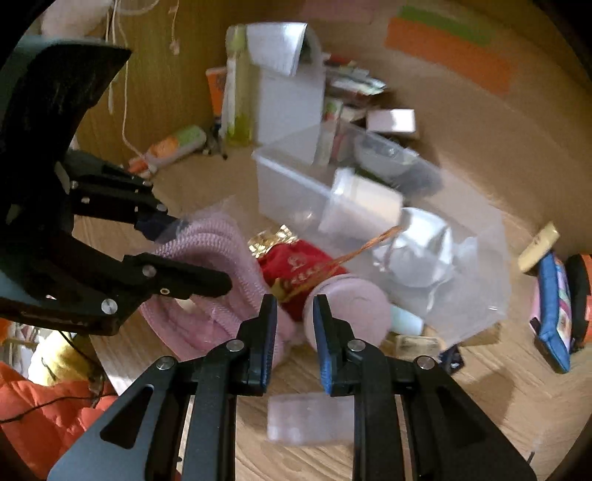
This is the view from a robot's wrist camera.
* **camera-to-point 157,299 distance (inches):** 4.9
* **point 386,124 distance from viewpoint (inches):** 10.8
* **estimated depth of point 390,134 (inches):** 11.4
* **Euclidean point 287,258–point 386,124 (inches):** 9.6
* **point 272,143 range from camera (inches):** 8.3
